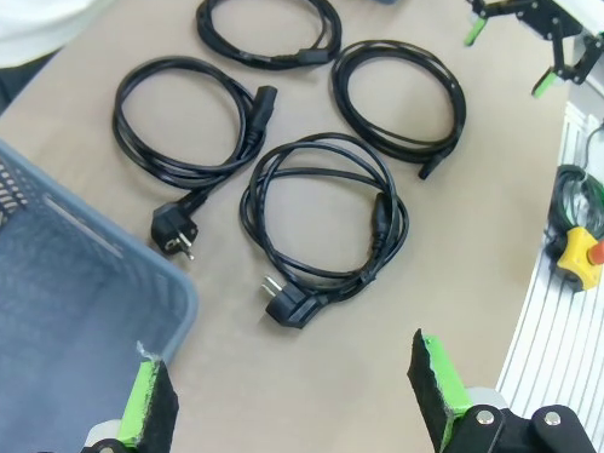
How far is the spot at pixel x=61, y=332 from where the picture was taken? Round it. roughly 33 centimetres
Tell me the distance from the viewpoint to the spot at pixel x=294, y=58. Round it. roughly 46 centimetres
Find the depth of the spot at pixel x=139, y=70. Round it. roughly 42 centimetres
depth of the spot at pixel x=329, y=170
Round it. roughly 44 centimetres
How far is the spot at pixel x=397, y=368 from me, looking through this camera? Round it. roughly 39 centimetres
